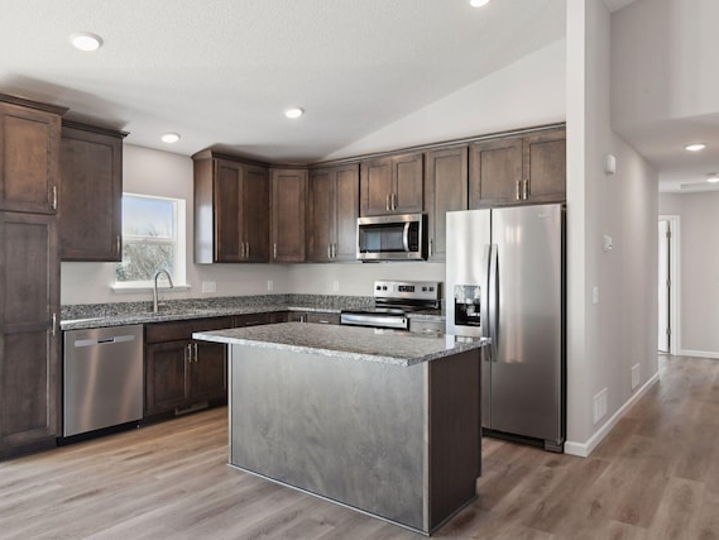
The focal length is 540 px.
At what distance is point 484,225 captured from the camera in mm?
4040

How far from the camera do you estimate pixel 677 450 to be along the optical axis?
3.72 metres

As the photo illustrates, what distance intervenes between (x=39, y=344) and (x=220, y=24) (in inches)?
95.2

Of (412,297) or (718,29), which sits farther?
(412,297)

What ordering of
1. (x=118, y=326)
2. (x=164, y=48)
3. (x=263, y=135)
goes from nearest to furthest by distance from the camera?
1. (x=164, y=48)
2. (x=118, y=326)
3. (x=263, y=135)

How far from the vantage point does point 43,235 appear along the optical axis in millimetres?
3670

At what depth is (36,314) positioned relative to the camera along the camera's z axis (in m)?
3.65

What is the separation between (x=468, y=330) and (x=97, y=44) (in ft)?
10.3

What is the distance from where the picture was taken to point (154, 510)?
2.82 m

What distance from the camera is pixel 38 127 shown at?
365 cm

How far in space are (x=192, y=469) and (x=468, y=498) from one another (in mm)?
1697

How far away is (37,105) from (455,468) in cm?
348

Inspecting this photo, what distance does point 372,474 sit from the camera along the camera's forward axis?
2.73 metres

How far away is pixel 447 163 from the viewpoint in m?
4.85

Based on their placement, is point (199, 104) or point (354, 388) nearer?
point (354, 388)

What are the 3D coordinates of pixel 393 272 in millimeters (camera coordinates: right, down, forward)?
(350, 26, 5559)

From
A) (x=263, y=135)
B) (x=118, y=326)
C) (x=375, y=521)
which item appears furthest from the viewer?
(x=263, y=135)

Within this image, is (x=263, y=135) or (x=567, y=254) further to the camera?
(x=263, y=135)

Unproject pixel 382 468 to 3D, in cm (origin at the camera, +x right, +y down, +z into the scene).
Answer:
(11, 98, 269)

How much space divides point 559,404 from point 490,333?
0.66m

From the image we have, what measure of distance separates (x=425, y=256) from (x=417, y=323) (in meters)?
0.69

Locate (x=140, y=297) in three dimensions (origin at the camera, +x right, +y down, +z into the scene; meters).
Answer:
(-1.95, 0.25, 4.85)

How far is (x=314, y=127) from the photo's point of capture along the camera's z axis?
16.7 ft
